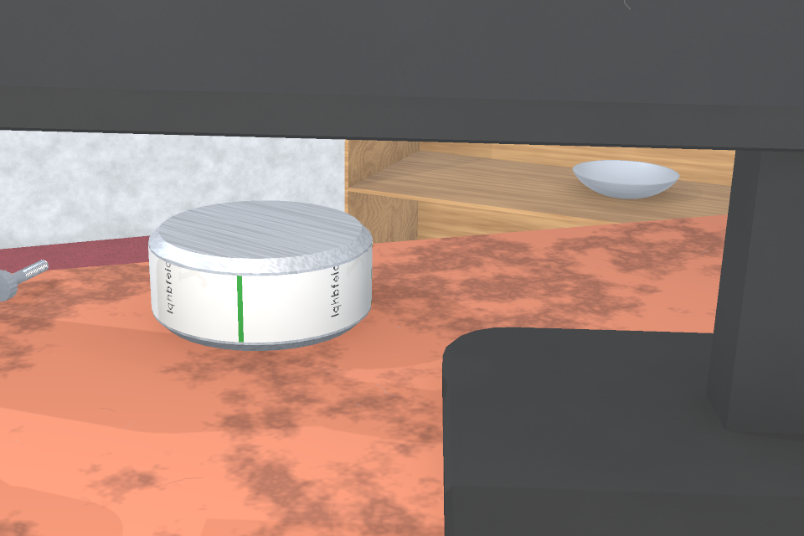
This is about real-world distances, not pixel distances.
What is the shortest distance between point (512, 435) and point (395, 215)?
1432mm

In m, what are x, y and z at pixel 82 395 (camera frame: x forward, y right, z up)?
(0.359, -0.104, -0.042)

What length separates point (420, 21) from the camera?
0.912ft

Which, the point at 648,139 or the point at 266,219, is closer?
the point at 648,139

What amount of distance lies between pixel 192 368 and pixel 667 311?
0.627ft

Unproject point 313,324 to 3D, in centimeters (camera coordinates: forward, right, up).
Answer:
(39.6, -3.2, -2.0)

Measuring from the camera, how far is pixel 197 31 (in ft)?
0.919

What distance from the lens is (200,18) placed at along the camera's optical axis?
0.279 metres

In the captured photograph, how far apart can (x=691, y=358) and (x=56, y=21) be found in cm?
22.8

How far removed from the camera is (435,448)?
330 millimetres

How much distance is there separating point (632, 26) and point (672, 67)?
0.049 feet

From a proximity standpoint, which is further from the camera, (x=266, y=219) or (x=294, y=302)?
(x=266, y=219)

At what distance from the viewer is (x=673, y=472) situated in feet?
0.981

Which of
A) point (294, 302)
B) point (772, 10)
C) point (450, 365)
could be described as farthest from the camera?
point (294, 302)

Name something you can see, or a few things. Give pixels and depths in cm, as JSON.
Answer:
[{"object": "bolt", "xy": [18, 278], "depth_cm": 44.4}]

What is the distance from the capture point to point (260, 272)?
0.383 meters

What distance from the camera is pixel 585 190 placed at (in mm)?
1576

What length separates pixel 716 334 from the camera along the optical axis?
336mm
